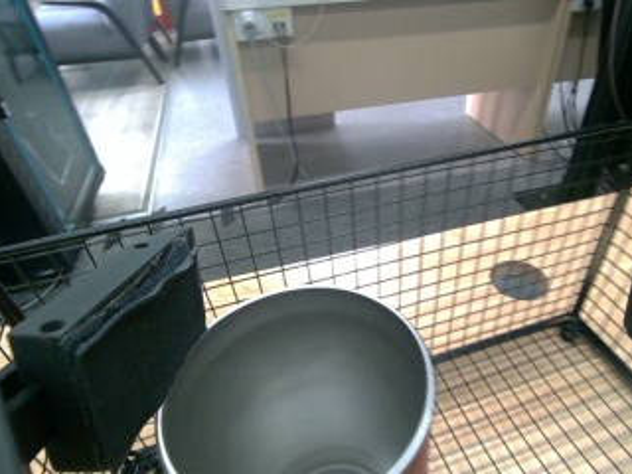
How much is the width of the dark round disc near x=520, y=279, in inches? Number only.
2.0
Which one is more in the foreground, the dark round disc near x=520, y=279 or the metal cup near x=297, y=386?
metal cup
